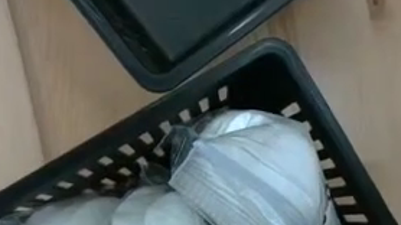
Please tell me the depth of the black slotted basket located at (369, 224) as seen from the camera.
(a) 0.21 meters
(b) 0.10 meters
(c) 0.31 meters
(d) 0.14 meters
d
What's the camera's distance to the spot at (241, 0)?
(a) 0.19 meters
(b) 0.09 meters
a
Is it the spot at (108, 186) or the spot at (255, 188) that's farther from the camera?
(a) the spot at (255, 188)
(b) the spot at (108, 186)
b
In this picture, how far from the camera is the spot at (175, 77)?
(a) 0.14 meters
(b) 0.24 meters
a
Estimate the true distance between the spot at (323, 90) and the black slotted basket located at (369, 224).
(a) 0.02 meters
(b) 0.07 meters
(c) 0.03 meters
b
